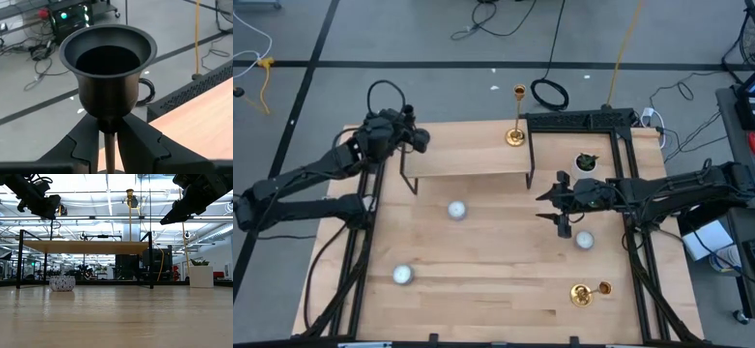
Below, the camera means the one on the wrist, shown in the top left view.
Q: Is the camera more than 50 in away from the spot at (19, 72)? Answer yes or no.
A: yes
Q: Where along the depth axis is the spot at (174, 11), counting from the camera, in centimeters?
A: I'd estimate 292.1 cm.
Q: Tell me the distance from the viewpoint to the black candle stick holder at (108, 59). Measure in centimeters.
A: 9.5 cm, roughly.
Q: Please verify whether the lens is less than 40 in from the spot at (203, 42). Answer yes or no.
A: no
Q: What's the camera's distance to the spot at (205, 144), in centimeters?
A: Somewhere near 23.4 cm.
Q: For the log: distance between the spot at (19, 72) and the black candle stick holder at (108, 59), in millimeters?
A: Best guess: 2220 mm.
